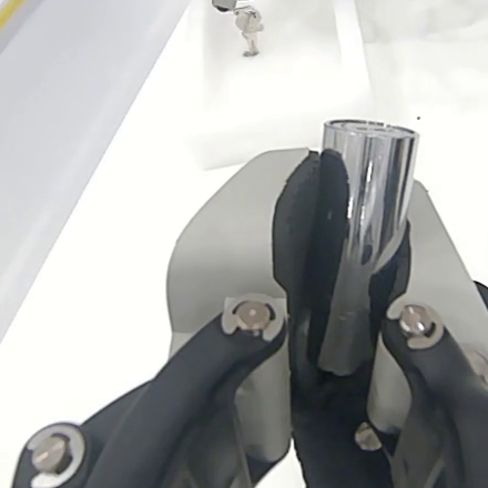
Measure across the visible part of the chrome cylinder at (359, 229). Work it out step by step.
True span ≈ 5.3 cm
Endpoints: (343, 375), (372, 122)
Span in pixels = sqrt((372 - 343)^2 + (375 - 122)^2) = 255 px
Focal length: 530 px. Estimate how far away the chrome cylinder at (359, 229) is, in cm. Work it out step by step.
Depth = focal length * true span / span in pixels = 530 * 5.3 / 255 = 11.0 cm
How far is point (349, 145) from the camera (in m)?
0.107
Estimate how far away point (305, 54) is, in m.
0.493
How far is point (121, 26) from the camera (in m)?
1.860
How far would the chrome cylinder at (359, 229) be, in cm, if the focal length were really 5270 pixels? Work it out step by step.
Depth = focal length * true span / span in pixels = 5270 * 5.3 / 255 = 109.5 cm
